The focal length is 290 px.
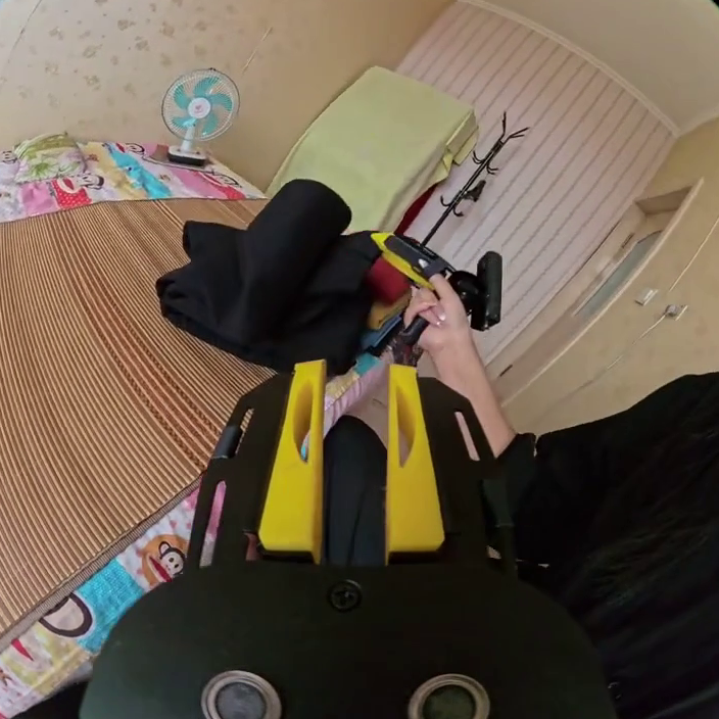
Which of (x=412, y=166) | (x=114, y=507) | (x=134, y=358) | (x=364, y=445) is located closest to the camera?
(x=114, y=507)

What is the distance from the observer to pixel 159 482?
0.30 m

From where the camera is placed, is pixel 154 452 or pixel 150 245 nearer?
pixel 154 452

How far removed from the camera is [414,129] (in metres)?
1.76

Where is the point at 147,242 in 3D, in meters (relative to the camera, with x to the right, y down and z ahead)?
(-0.561, -0.317, 0.607)

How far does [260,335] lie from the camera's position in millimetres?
484

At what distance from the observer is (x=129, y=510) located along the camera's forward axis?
25.1 centimetres

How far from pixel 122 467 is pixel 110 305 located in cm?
33.4

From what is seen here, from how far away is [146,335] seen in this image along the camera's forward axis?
436 millimetres

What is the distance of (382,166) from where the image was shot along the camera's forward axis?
75.38 inches

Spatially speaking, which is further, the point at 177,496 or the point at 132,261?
the point at 132,261

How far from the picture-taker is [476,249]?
2213mm

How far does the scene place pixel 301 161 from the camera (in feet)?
6.70

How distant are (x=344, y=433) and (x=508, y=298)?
2223 millimetres

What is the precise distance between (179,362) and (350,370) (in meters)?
0.37

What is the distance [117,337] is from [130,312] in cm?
7.3

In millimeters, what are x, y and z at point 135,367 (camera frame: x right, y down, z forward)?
(-366, 8, 386)

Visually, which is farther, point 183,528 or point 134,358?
point 134,358

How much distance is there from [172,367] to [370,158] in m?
2.19

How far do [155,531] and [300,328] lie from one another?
401 millimetres

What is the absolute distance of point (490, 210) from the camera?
207.1 centimetres

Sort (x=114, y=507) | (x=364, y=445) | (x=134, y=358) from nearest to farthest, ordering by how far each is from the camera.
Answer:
1. (x=114, y=507)
2. (x=134, y=358)
3. (x=364, y=445)

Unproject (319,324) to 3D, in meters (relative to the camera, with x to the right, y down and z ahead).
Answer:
(-0.077, -0.067, 0.542)
